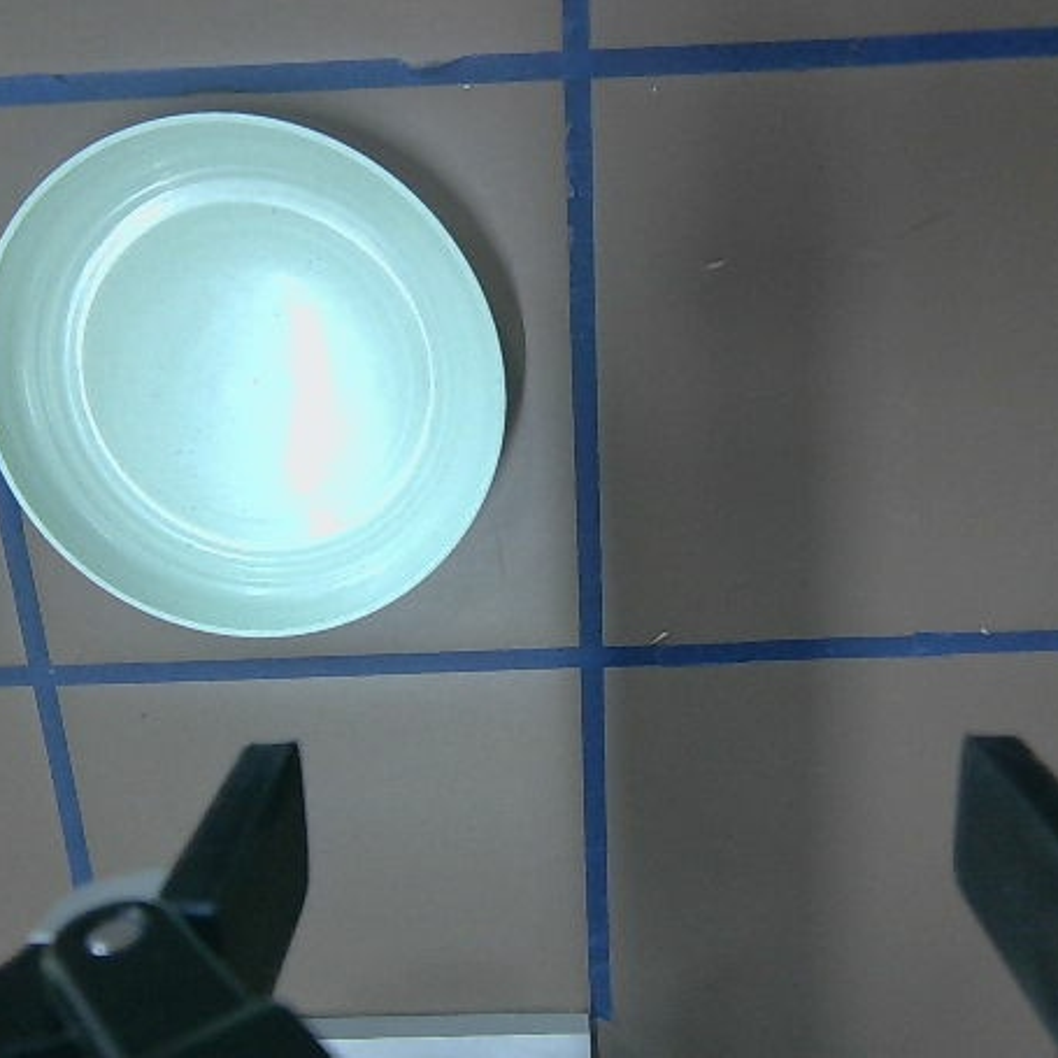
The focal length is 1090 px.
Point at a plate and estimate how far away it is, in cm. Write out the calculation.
Location: (240, 384)
Edges: (239, 115), (239, 633)
Span in pixels = 633 - 115 = 518 px
Physical span: about 20.0 cm
Distance from the camera = focal length * physical span / span in pixels = 1090 * 20.0 / 518 = 42.1 cm
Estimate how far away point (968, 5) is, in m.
0.385
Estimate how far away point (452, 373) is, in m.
0.417
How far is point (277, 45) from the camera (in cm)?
39.1
